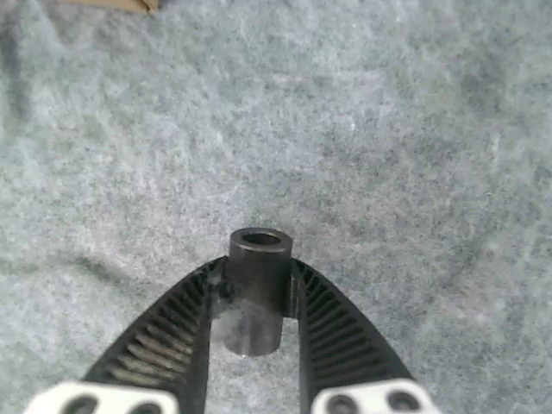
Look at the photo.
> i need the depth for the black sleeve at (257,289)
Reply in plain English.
Roughly 12.2 centimetres.
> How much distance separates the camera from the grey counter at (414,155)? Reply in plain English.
About 13.7 centimetres from the camera.
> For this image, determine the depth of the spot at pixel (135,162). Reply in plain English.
Depth: 13.8 centimetres.
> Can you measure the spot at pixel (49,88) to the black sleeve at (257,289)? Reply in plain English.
Looks like 9.8 centimetres.
